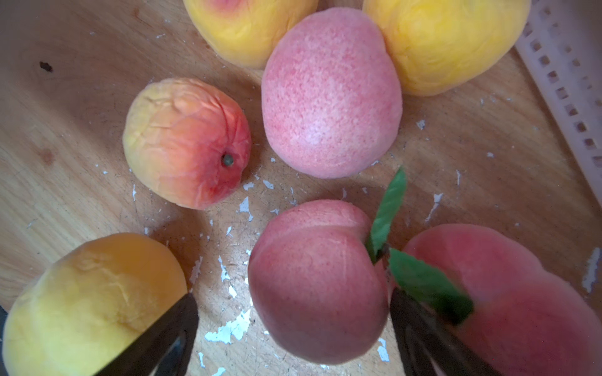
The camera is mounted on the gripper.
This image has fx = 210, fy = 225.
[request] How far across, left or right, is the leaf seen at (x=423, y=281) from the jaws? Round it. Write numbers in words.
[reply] five centimetres right
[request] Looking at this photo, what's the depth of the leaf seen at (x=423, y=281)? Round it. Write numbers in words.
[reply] nine centimetres
